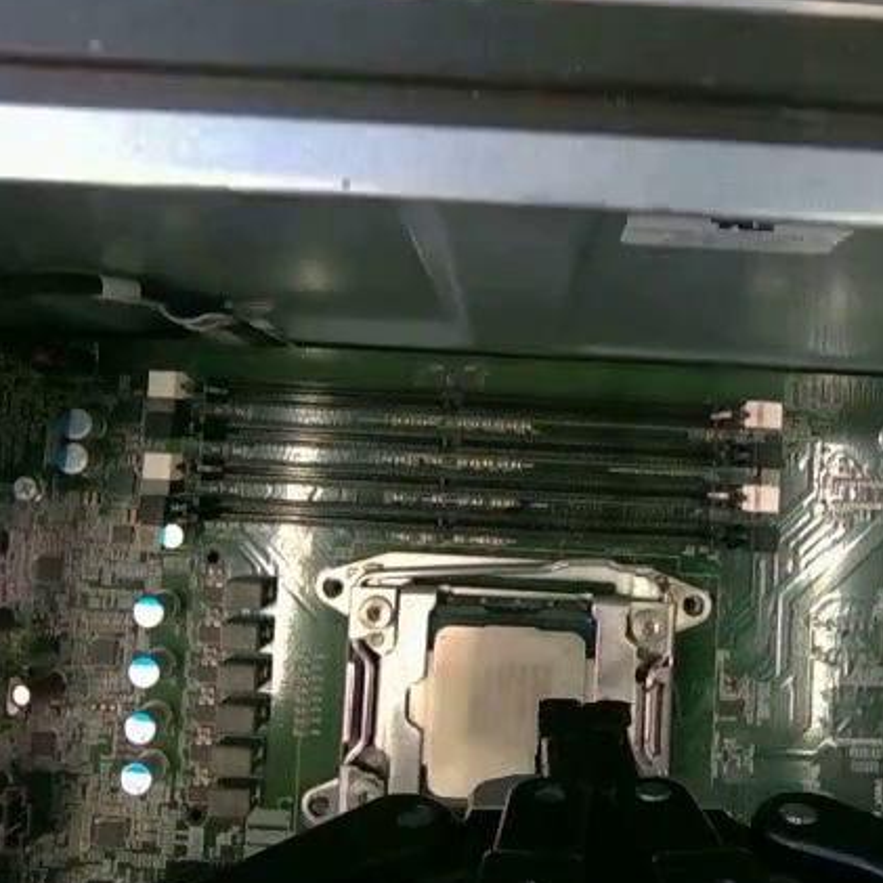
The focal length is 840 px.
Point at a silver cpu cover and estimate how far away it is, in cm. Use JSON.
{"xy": [462, 640], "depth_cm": 20.8}
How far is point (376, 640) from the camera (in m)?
0.21
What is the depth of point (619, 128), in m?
0.07
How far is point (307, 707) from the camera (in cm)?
21.4
